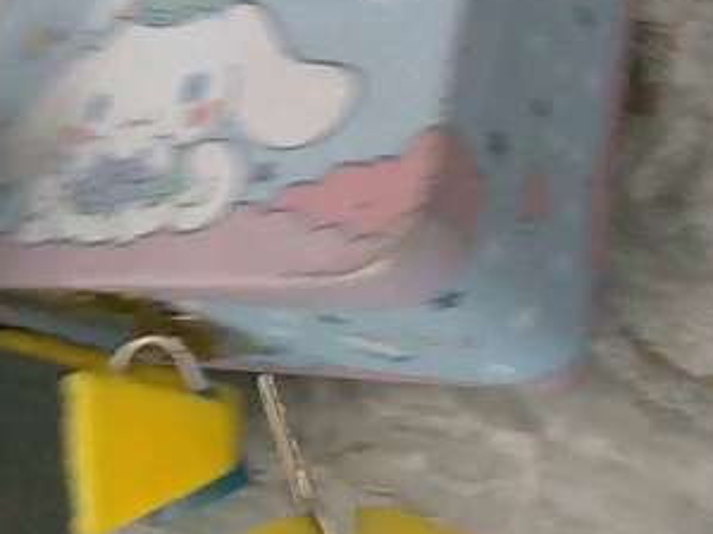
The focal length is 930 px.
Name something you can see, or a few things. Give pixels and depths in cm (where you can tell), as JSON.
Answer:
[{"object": "tiny dark padlock", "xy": [158, 354], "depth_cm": 22.3}, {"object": "thin pale metal key", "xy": [292, 456]}]

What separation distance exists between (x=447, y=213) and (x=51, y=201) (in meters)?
0.104

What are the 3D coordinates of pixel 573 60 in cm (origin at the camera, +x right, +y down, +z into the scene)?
(4.6, -4.4, 19.8)

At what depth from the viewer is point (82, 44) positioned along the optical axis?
0.232m

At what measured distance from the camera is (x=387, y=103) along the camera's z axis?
0.534 ft

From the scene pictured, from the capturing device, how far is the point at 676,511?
21.3 centimetres

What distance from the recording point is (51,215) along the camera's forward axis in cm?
21.2

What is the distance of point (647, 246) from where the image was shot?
0.766 feet

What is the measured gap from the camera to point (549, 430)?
233 millimetres

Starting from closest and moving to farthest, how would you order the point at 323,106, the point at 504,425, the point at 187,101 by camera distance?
the point at 323,106 < the point at 187,101 < the point at 504,425

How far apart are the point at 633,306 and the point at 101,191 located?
0.426 ft

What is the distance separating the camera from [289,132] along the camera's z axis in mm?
175

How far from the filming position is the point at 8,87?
247 millimetres

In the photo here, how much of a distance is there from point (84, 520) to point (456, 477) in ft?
0.317

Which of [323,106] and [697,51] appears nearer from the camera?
[323,106]

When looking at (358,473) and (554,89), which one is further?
(358,473)

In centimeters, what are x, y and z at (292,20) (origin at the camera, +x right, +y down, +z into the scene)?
(-1.3, -5.0, 18.6)

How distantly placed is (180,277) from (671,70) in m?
0.143
